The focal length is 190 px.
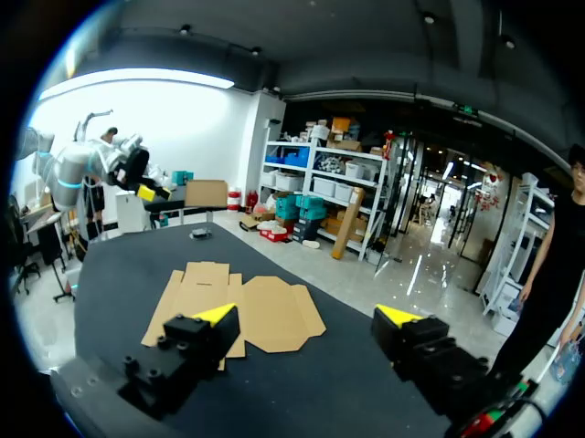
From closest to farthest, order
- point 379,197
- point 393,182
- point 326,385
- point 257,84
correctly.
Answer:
point 326,385
point 379,197
point 393,182
point 257,84

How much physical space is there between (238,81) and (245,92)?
425mm

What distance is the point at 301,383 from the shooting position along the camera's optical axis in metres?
0.260

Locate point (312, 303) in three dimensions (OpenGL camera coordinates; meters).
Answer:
(0.015, -0.183, -0.485)

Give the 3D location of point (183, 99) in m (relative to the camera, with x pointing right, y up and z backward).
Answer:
(-2.033, 2.241, -2.062)

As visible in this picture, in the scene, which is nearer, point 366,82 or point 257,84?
point 366,82

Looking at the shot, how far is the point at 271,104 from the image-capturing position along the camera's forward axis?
10.478 ft

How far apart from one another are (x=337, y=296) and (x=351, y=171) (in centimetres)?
167.2

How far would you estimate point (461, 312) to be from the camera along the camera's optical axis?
1552 mm

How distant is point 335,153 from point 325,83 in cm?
135.2

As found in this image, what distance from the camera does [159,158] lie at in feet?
7.322

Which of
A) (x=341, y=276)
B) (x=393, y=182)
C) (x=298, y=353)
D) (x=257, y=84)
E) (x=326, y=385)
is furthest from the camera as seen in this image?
(x=257, y=84)

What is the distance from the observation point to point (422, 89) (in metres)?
1.803

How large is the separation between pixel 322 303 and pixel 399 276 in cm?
216.9

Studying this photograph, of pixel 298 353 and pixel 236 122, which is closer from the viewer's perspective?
pixel 298 353

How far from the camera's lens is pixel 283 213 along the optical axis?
2823 mm

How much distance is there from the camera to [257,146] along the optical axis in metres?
3.377

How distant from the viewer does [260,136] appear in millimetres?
3318

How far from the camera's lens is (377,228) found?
2626 mm

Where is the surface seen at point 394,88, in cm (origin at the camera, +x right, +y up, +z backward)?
(131.0, 216.8, -200.6)

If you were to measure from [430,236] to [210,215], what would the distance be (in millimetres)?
5126

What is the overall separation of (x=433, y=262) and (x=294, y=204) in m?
2.636

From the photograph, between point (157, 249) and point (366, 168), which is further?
point (366, 168)
